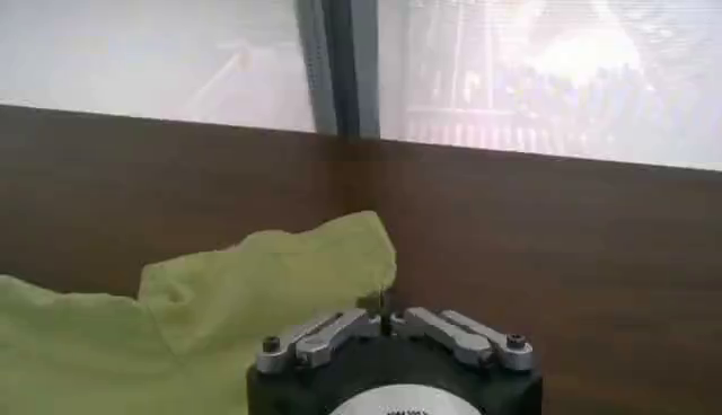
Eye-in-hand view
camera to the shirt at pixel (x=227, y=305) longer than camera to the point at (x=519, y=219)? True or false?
False

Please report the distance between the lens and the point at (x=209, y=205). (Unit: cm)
31.4 cm

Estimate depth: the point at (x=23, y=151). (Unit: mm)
390 mm

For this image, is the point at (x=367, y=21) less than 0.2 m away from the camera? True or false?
False

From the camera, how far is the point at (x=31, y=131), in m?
0.418 m

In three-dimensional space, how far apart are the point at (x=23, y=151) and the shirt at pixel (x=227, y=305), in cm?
34.5 cm

